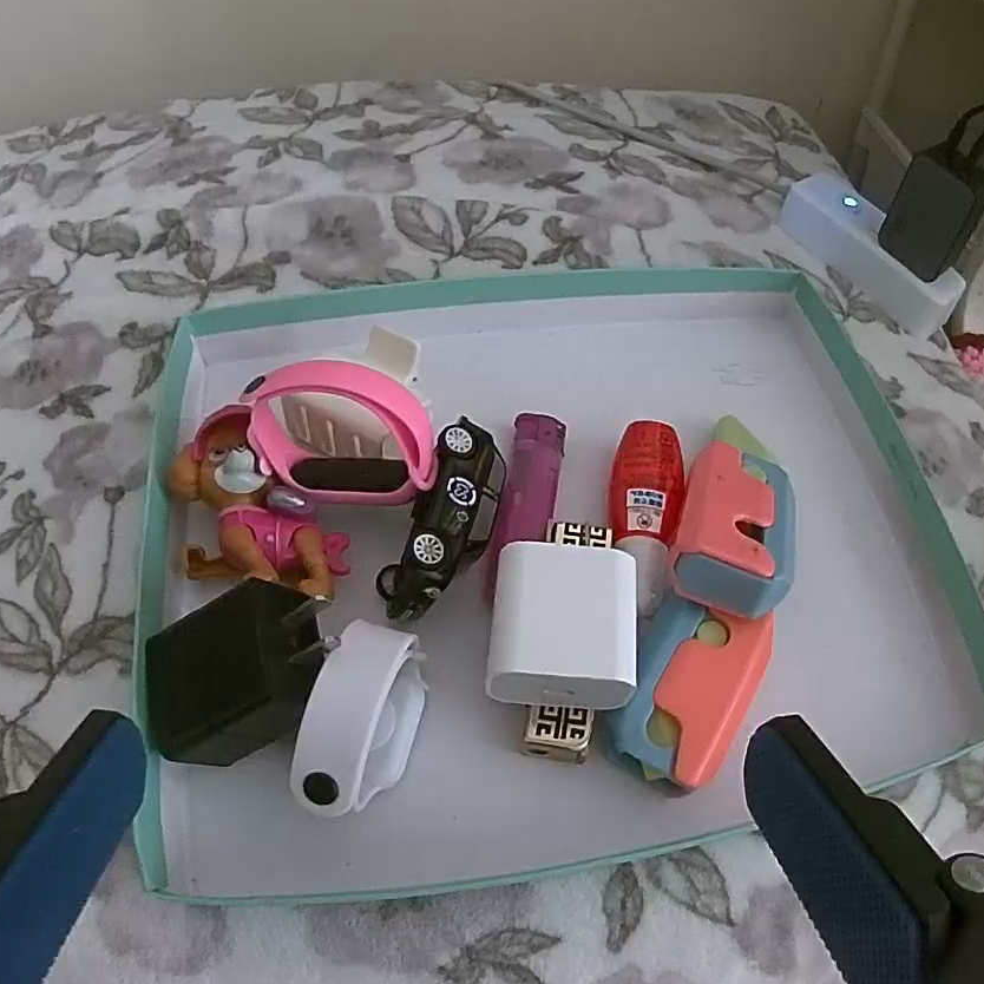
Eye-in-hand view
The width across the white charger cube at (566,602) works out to 1.6 inches.
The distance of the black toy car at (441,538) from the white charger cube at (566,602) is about 1.9 inches.
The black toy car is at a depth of 9.0 inches.
